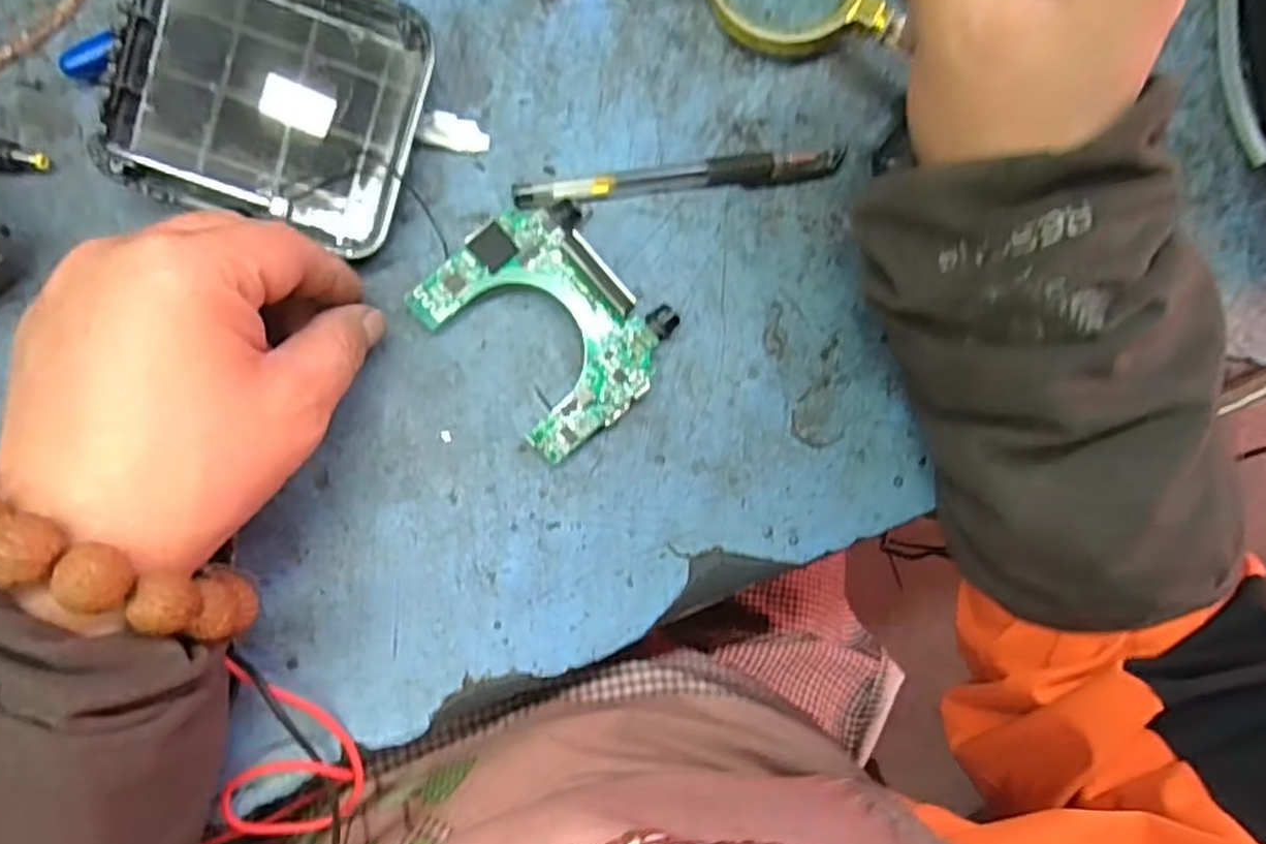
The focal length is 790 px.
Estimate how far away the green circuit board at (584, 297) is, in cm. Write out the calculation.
Edge pixels: (468, 236), (629, 410)
Physical size parallel to the image plane ~ 9.6 cm
Size in the image = sqrt((629 - 468)**2 + (410 - 236)**2) = 237 px
Distance = focal length * physical size / size in the image = 790 * 9.6 / 237 = 32.0 cm
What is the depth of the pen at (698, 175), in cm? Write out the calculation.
Edge pixels: (511, 194), (843, 163)
Physical size parallel to the image plane ~ 14.4 cm
Size in the image = sqrt((843 - 511)**2 + (194 - 163)**2) = 333 px
Distance = focal length * physical size / size in the image = 790 * 14.4 / 333 = 34.2 cm
